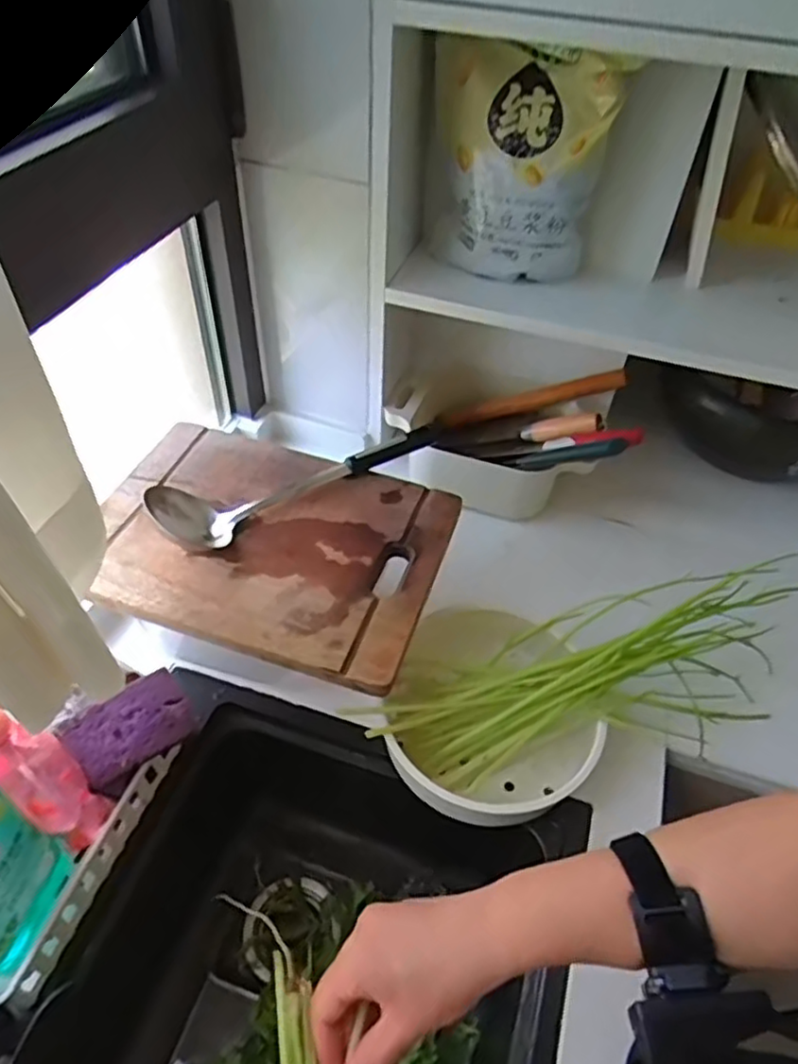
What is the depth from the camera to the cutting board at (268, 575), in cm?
69.6
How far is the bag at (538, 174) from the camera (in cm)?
71.7
